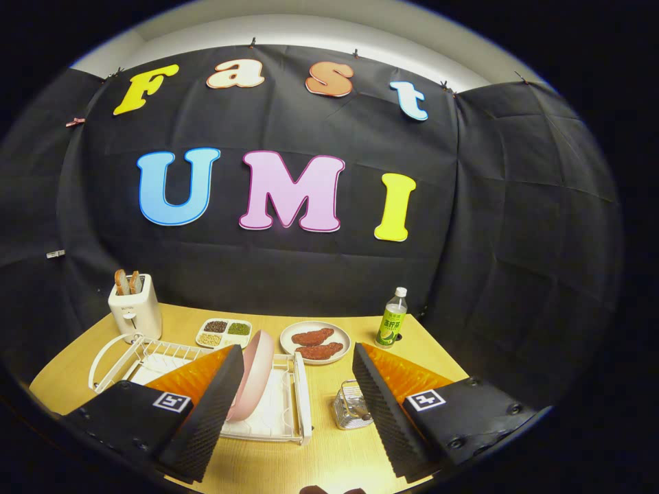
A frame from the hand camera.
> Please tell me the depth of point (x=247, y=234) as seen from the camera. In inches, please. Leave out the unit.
28.3
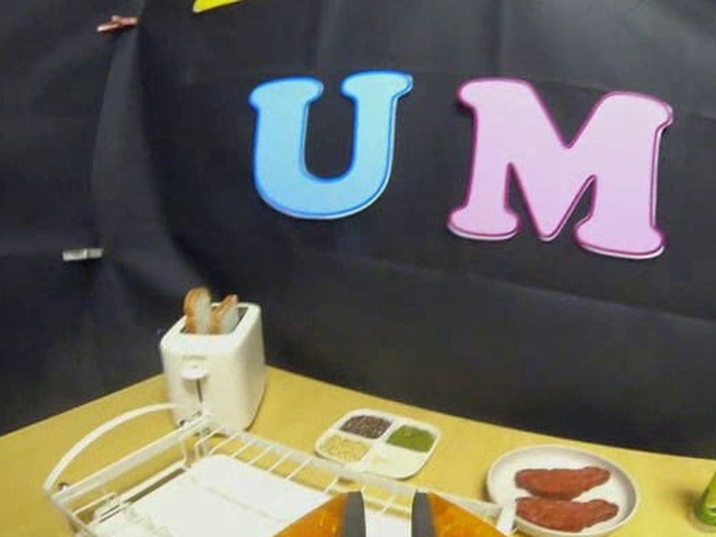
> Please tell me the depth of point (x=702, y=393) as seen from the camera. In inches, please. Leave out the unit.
23.4
